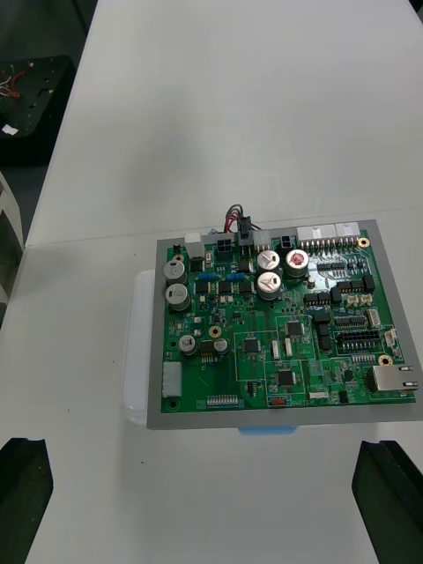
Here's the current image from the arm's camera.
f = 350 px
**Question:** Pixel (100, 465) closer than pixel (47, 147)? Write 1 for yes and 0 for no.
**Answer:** 1

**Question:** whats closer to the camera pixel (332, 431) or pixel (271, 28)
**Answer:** pixel (332, 431)

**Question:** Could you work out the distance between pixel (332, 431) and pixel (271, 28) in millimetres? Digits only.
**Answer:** 804

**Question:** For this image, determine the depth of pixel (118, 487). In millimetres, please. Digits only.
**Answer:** 356

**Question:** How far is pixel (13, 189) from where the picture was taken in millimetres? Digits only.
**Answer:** 1698

